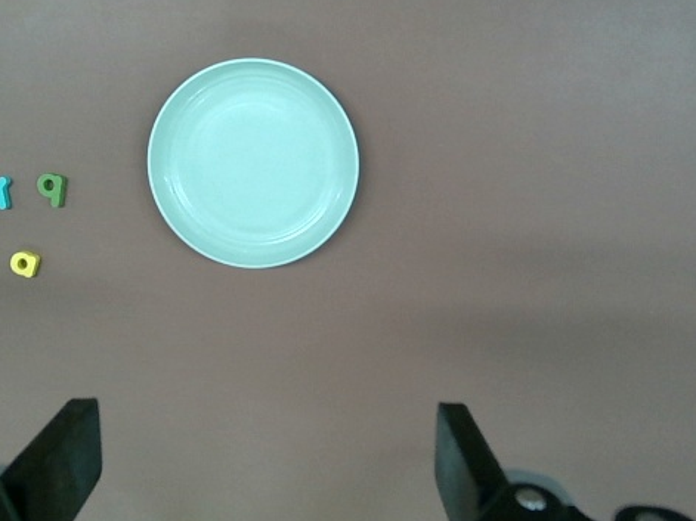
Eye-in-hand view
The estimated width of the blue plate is 20 cm.
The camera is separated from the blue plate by 56 cm.
